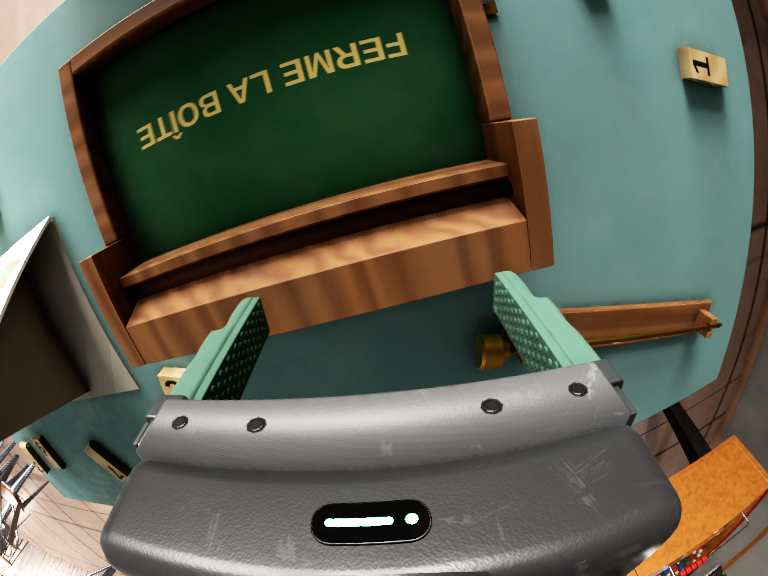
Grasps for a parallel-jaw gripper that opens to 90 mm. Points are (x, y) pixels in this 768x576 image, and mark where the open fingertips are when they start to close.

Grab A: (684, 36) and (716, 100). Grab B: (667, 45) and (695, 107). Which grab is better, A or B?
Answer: A

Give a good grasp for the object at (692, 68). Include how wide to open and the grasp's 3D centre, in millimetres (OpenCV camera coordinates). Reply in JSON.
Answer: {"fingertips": [[697, 43], [704, 93]], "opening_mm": 51, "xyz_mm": [295, -204, 183]}

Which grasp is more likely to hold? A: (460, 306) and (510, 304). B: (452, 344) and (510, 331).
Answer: B

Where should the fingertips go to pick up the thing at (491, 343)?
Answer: [[457, 339], [505, 336]]

